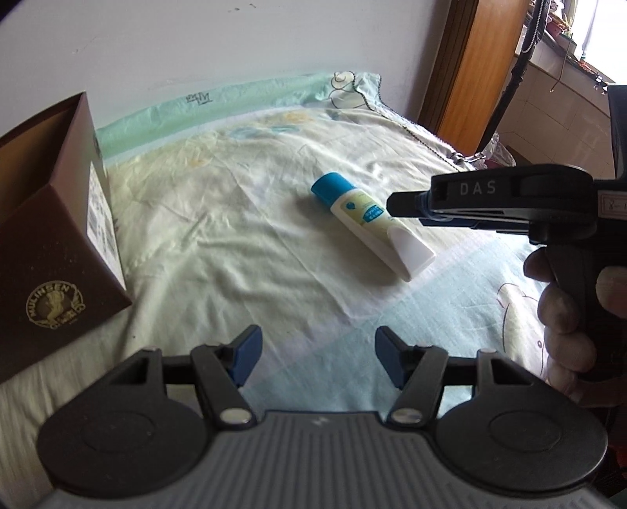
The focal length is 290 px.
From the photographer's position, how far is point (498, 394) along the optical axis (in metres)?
0.061

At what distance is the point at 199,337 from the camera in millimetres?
176

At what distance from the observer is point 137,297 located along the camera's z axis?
182mm

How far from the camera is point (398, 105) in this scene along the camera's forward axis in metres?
0.558

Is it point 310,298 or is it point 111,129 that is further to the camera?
point 111,129

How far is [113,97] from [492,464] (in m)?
0.424

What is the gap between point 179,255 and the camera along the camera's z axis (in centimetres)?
21.1

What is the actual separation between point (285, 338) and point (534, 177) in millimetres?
167

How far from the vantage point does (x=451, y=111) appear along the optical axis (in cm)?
56.9

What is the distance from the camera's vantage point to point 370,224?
23.4 centimetres

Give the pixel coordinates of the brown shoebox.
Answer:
(55, 251)

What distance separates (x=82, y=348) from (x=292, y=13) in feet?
1.484

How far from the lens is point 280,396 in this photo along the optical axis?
16.0 cm

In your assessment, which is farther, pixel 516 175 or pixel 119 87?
pixel 119 87

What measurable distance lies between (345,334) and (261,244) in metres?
0.098

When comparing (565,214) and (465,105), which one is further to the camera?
(465,105)

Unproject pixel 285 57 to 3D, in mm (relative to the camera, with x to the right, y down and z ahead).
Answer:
(-53, -297, 347)

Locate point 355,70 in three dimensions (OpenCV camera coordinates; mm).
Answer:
(59, -335, 431)
